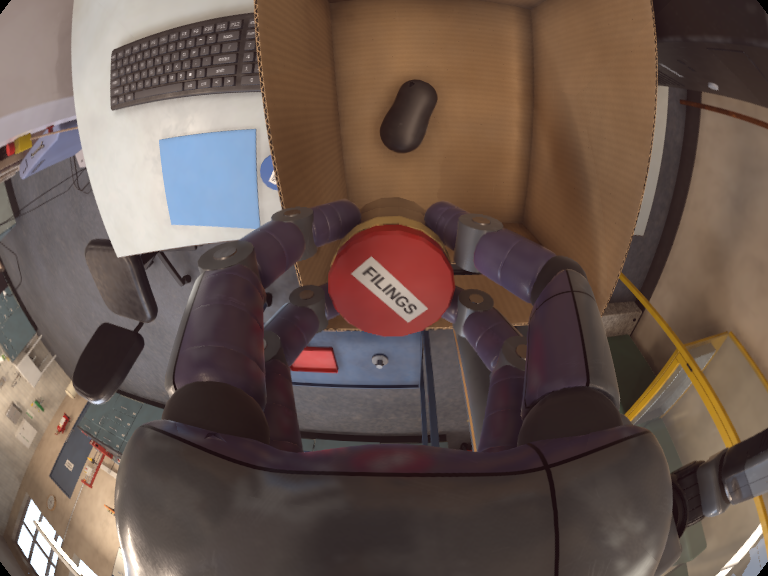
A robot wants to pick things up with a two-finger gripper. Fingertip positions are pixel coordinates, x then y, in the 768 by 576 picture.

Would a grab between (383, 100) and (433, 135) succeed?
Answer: Yes

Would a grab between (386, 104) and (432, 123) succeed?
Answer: Yes

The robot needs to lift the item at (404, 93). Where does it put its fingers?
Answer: [[383, 105], [434, 129]]

